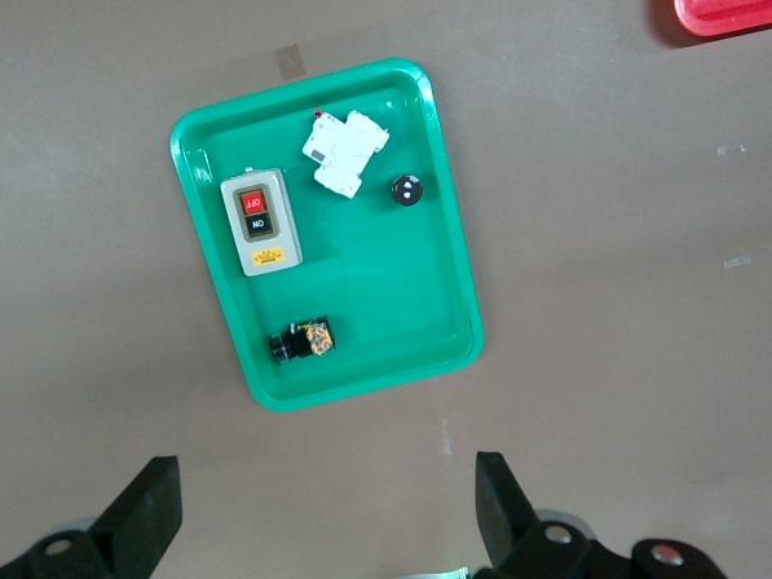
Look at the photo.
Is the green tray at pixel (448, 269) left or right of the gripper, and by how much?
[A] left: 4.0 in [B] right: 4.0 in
[B]
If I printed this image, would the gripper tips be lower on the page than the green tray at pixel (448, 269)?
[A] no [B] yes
[B]
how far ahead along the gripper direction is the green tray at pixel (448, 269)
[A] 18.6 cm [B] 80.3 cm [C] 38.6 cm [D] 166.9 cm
[C]
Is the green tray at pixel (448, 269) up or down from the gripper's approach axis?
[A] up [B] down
[A]
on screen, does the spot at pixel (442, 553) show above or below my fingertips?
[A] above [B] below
[B]
